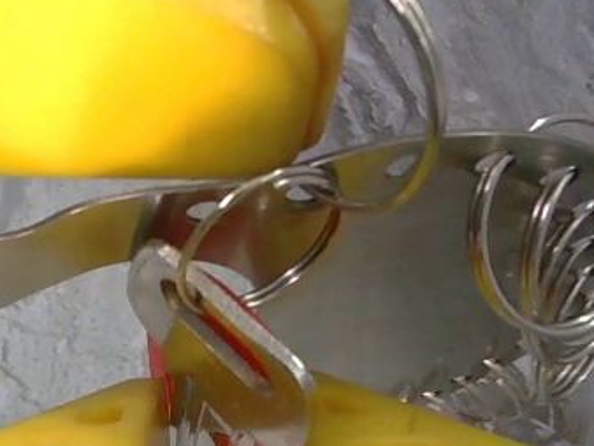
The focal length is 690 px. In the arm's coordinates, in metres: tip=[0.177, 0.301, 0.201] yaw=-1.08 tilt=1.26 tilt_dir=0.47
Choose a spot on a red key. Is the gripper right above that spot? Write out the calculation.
Red key: at (241, 429)
Going straight down, the gripper lands at: (224, 407)
Error right in the picture ≈ 0.001 m
Error up in the picture ≈ -0.006 m
Picture right, in the arm's axes = (cos(yaw), sin(yaw)) = (cos(-1.08), sin(-1.08)) = (0.471, -0.882)
Picture up, in the arm's axes = (-sin(yaw), cos(yaw)) = (0.882, 0.471)
Move = error right × picture right + error up × picture up = 0.001 × (0.471, -0.882) + (-0.006) × (0.882, 0.471) = (-0.005, -0.004) m
New position = tip + move = (0.177, 0.301) + (-0.005, -0.004) = (0.172, 0.297) m
Length of the move = √((-0.005)² + (-0.004)²) = 0.006 m
Lined up (within 0.02 m)? 0.006 < 0.02, so yes
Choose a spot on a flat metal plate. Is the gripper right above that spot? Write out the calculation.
Flat metal plate: at (4, 288)
Going straight down, the gripper lands at: (224, 407)
Error right in the picture ≈ -0.035 m
Error up in the picture ≈ 0.020 m
Picture right, in the arm's axes = (cos(yaw), sin(yaw)) = (cos(-1.08), sin(-1.08)) = (0.471, -0.882)
Picture up, in the arm's axes = (-sin(yaw), cos(yaw)) = (0.882, 0.471)
Move = error right × picture right + error up × picture up = -0.035 × (0.471, -0.882) + 0.020 × (0.882, 0.471) = (0.001, 0.040) m
New position = tip + move = (0.177, 0.301) + (0.001, 0.040) = (0.178, 0.341) m
Length of the move = √(0.001² + 0.040²) = 0.040 m
Lined up (within 0.02 m)? 0.040 ≥ 0.02, so no
